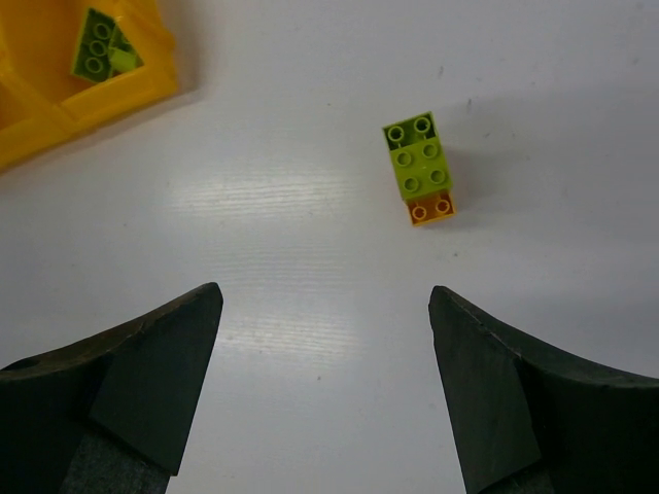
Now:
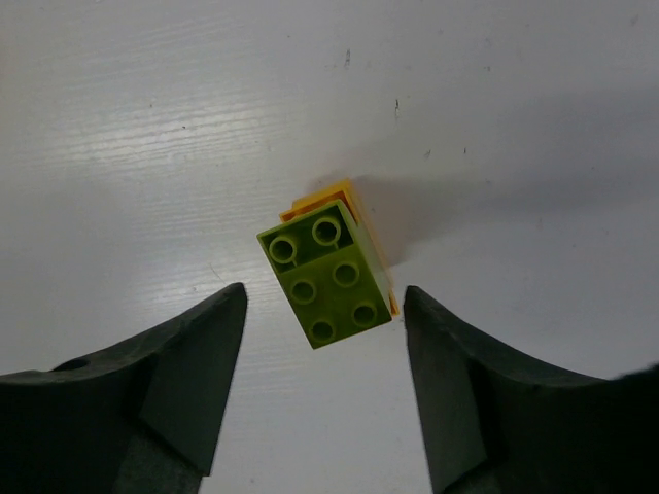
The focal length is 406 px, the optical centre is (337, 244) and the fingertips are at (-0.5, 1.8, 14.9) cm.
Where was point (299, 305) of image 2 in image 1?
[400, 166]
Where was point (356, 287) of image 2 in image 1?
[435, 158]
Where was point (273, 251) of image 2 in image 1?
[390, 134]
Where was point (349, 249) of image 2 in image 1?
[432, 139]
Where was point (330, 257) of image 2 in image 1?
[421, 141]
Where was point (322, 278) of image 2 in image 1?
[415, 152]
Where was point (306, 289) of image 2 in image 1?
[405, 158]
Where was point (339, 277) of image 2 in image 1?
[425, 152]
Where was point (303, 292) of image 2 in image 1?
[403, 160]
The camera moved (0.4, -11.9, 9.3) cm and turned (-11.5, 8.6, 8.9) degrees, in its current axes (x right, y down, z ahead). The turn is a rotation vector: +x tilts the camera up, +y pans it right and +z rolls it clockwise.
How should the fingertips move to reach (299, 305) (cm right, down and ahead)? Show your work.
Match in image 1: (400, 166)
Lens distortion: small
Without the rotation = (400, 166) rotated by (11.5, -8.6, -8.9) degrees = (321, 74)
Parallax in y = 74 - 305 = -231 px
Pixels from centre = 74 - 244 = -170 px
Depth = (focal length * move down - pixels from centre * move ahead) / parallax = (406 * (-11.9) - (-170) * 9.3) / (-231) = (-4831.4 - (-1581)) / (-231) = -3250.4 / (-231) = 14.1 cm
Right of the camera = (x - centre x) * depth / focal length = (299 - 337) * 14.1 / 406 = -1.3 cm
Down from the camera = (y - centre y) * depth / focal length = (305 - 244) * 14.1 / 406 = 2.1 cm
Offset = (right, down, depth) - fingertips = (-1.3, 2.1, 14.1) - (-0.5, 1.8, 14.9) = (-0.8, 0.3, -0.8) cm
Between the fingers? yes
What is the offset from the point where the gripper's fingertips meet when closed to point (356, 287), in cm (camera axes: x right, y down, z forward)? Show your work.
Match in image 1: (435, 158)
Lens distortion: small
Without the rotation = (435, 158) rotated by (11.5, -8.6, -8.9) degrees = (355, 61)
Parallax in y = 61 - 287 = -226 px
Pixels from centre = 61 - 244 = -183 px
Depth = (focal length * move down - pixels from centre * move ahead) / parallax = (406 * (-11.9) - (-183) * 9.3) / (-226) = (-4831.4 - (-1701.9)) / (-226) = -3129.5 / (-226) = 13.8 cm
Right of the camera = (x - centre x) * depth / focal length = (356 - 337) * 13.8 / 406 = 0.6 cm
Down from the camera = (y - centre y) * depth / focal length = (287 - 244) * 13.8 / 406 = 1.5 cm
Offset = (right, down, depth) - fingertips = (0.6, 1.5, 13.8) - (-0.5, 1.8, 14.9) = (1.1, -0.3, -1.1) cm
Between the fingers? maybe
